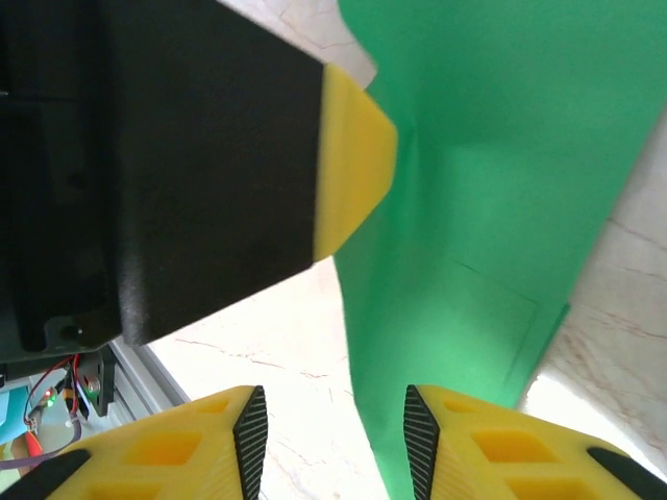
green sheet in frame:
Y.
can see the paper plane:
N.
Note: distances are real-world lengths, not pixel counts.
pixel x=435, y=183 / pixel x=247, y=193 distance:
7.2 cm.
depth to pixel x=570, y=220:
9.8 cm.
